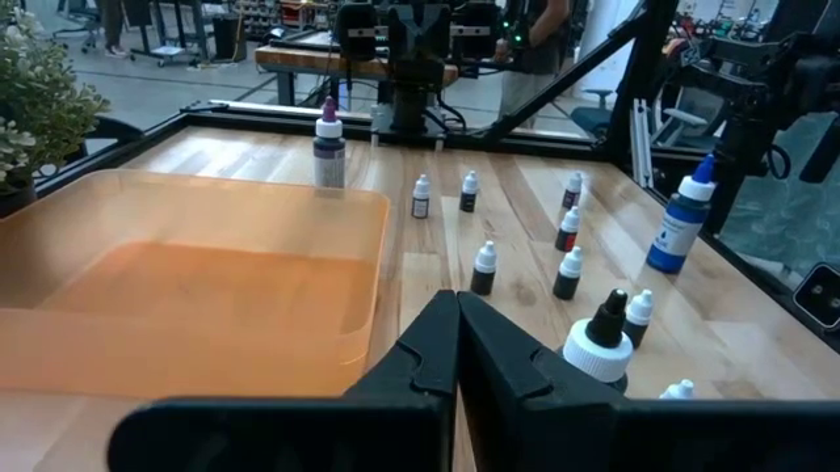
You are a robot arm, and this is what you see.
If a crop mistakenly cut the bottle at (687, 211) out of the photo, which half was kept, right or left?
left
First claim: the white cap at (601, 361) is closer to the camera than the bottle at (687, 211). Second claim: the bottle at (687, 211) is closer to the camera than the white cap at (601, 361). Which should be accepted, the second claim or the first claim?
the first claim
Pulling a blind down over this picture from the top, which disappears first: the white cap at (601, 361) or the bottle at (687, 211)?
the bottle
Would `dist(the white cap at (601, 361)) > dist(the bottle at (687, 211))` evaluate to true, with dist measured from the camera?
no
